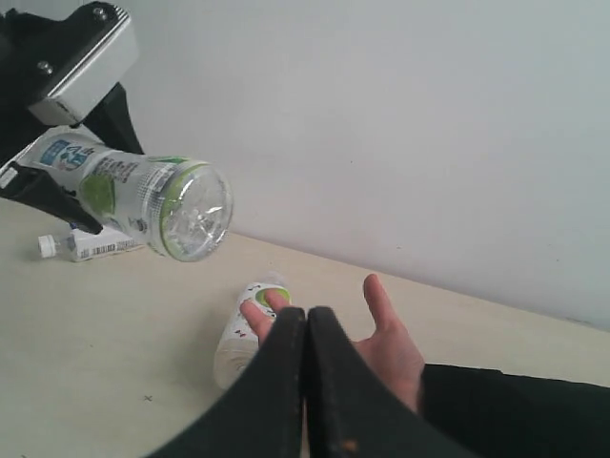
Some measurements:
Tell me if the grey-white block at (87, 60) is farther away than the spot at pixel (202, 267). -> no
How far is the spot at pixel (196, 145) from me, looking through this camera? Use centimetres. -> 79.2
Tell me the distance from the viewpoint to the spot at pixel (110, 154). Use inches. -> 9.9
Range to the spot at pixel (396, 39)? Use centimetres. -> 61.1
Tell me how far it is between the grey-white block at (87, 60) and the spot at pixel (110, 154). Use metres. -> 0.052
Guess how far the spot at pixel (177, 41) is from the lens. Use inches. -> 29.0
